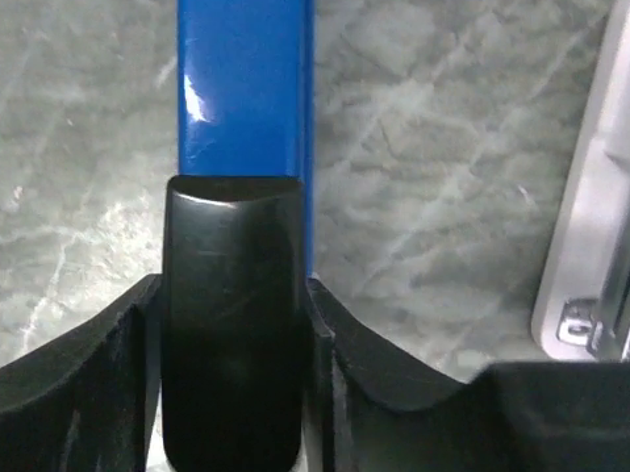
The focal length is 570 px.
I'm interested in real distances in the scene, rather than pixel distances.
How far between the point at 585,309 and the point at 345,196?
7.3 centimetres

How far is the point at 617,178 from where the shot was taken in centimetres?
15.3

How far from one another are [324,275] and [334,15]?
74mm

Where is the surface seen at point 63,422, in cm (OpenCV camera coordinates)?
(-3.6, 2.6, 7.8)

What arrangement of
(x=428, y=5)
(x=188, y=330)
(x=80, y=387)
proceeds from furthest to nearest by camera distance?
(x=428, y=5) > (x=188, y=330) > (x=80, y=387)

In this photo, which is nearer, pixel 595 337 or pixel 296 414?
pixel 296 414

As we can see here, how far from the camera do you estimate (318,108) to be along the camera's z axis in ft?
0.515

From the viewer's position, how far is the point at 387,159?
0.163m

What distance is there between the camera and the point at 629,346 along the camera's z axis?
15.2cm

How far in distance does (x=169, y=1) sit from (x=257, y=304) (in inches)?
3.48

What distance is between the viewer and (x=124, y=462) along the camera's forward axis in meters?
0.114

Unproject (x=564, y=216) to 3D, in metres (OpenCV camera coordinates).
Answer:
(0.068, -0.006, 0.165)

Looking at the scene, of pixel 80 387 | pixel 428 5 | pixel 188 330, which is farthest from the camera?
pixel 428 5

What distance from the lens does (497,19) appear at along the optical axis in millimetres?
152

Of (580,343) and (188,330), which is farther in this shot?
(580,343)

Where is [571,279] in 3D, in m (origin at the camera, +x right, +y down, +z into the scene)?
(0.070, 0.012, 0.166)

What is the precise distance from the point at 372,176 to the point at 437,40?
0.040 meters

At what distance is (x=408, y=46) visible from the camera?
0.502 feet

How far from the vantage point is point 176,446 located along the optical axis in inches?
4.37

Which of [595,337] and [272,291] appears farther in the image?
[595,337]

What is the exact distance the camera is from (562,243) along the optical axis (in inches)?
6.52

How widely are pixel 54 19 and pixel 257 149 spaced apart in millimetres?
80
